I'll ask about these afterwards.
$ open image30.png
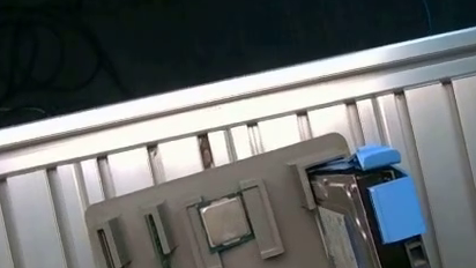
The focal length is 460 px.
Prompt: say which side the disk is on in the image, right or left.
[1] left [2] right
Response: [2]

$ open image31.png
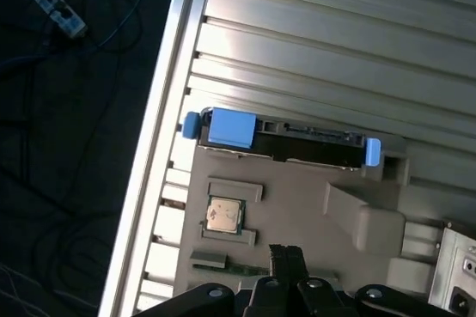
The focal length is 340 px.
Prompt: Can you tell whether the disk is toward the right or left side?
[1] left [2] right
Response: [2]

